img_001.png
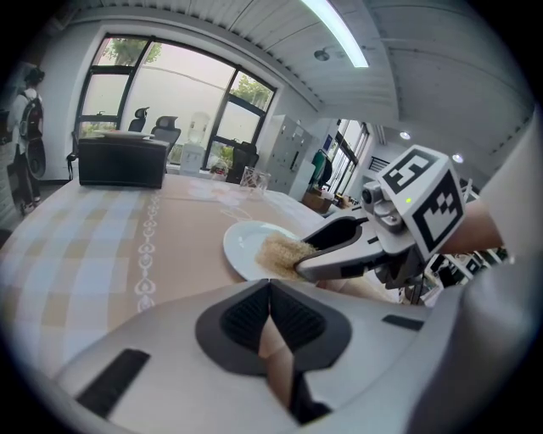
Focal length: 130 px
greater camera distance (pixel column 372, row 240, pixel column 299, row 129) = pixel column 299, row 129
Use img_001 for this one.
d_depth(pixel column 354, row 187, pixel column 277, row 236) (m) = 5.50
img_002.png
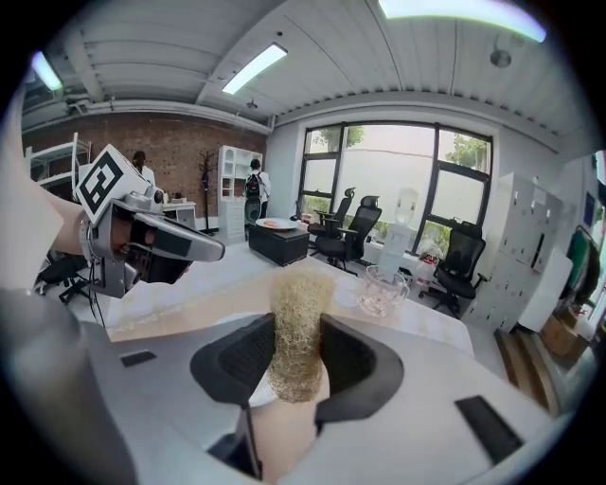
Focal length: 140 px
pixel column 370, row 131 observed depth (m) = 2.01
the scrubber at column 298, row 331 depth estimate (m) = 0.09
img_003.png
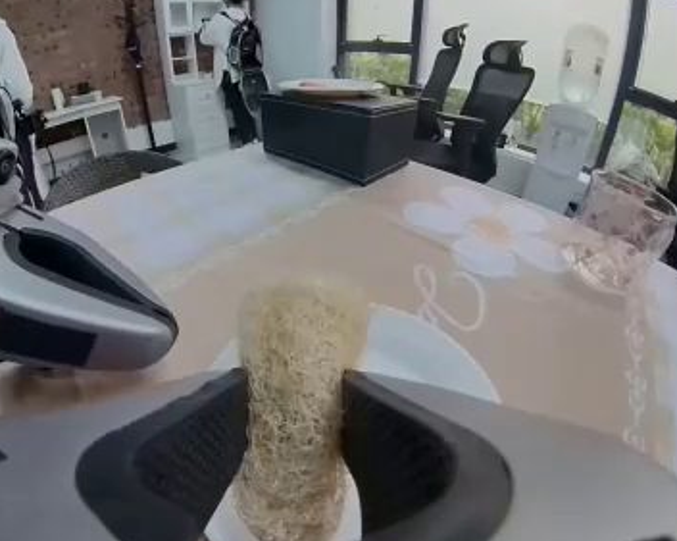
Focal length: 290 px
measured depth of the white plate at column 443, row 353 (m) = 0.16
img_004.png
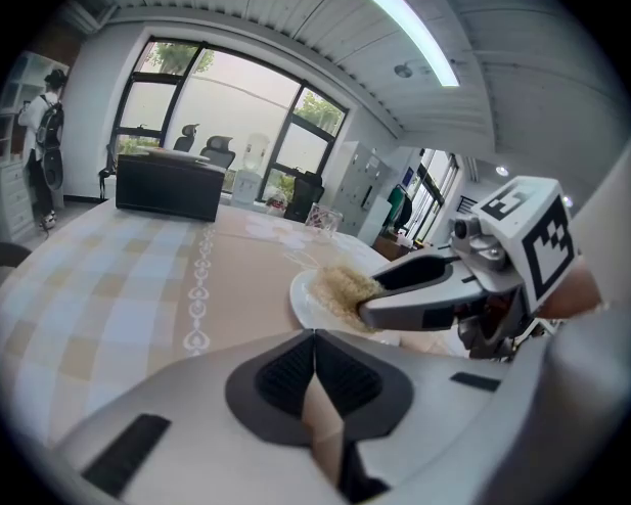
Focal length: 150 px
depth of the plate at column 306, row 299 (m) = 0.18
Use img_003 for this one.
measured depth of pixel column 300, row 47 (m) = 2.45
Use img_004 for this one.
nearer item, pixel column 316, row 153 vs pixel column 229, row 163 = pixel column 229, row 163
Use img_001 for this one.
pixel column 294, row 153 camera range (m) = 2.42
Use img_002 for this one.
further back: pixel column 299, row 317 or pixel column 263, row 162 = pixel column 263, row 162
